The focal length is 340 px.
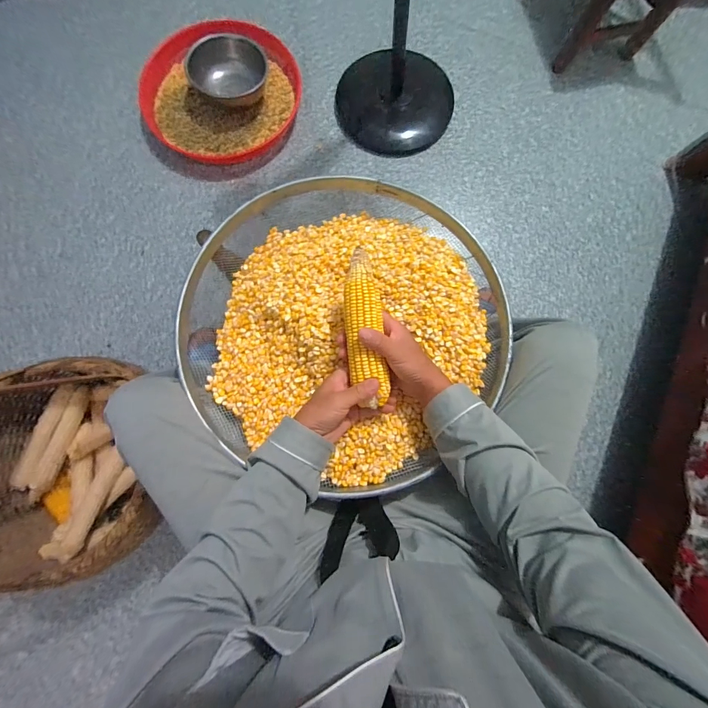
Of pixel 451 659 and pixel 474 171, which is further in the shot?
pixel 474 171

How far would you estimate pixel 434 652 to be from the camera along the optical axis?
239 mm

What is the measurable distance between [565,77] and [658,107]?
305 millimetres

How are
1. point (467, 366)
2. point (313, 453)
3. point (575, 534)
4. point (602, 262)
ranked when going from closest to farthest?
point (575, 534), point (313, 453), point (467, 366), point (602, 262)

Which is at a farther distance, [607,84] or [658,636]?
[607,84]

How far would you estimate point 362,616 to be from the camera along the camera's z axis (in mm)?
285

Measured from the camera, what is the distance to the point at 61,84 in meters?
1.03

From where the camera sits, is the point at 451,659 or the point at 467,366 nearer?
the point at 451,659

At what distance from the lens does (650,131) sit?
101.2 cm

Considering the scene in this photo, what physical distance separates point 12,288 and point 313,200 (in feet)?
2.88

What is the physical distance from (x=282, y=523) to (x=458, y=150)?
43.10 inches

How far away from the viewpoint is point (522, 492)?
0.38m

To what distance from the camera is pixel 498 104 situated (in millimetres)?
1021

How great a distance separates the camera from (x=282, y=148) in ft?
3.31

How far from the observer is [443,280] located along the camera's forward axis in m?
0.55

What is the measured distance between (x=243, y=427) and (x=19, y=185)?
1138 millimetres

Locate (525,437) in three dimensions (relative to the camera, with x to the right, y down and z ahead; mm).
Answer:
(228, 110, 452)

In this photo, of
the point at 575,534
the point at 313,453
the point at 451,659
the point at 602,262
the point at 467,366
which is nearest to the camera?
the point at 451,659

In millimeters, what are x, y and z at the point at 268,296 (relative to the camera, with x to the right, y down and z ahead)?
(-137, -93, 541)

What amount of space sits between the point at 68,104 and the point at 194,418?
49.26 inches

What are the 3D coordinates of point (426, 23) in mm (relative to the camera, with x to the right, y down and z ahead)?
(241, -1096, 1077)

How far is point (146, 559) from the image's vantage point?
2.756 feet

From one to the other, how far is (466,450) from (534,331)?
0.20 metres
